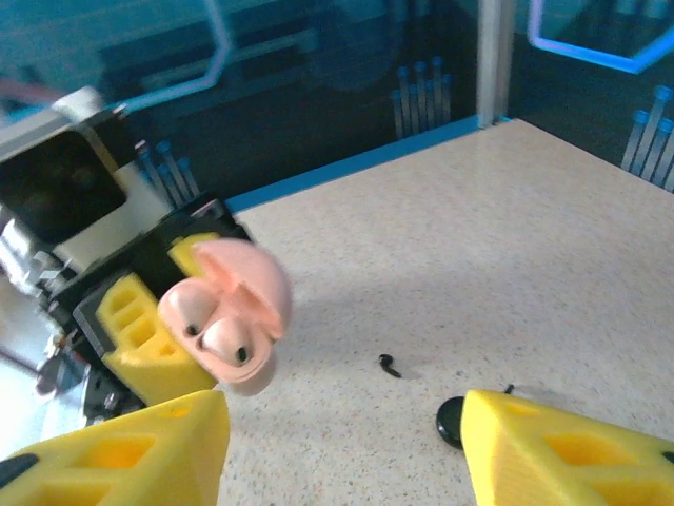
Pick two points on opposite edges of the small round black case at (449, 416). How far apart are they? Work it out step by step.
Real size ≈ 4.0 cm
Opposite edges: (448, 442), (450, 398)
Apparent size = √((450 - 448)² + (442 - 398)²) = 44 px
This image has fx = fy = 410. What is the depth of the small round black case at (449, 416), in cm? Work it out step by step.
Depth = focal length × real size / apparent size = 410 × 4.0 / 44 = 37.3 cm
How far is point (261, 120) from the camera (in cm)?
75.5
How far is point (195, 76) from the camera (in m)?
0.676
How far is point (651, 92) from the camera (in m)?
0.572
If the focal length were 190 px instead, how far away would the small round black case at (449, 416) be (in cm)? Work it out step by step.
Depth = focal length × real size / apparent size = 190 × 4.0 / 44 = 17.3 cm
